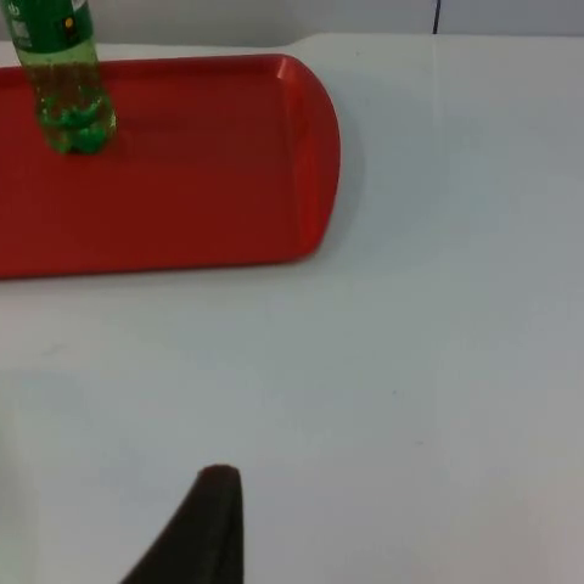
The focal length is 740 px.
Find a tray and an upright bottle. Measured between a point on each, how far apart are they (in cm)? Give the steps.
Tray: pixel (190, 183), depth ≈ 58.9 cm
Upright bottle: pixel (57, 73), depth ≈ 56.1 cm
Difference in the image plane ≈ 12.2 cm
Depth difference = 58.9 − 56.1 = 2.8 cm
Total distance = √(difference in the image plane² + depth difference²) = √(12.2² + 2.8²) = 12.5 cm
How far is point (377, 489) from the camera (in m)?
0.42
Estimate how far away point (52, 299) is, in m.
0.52
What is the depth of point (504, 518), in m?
0.41
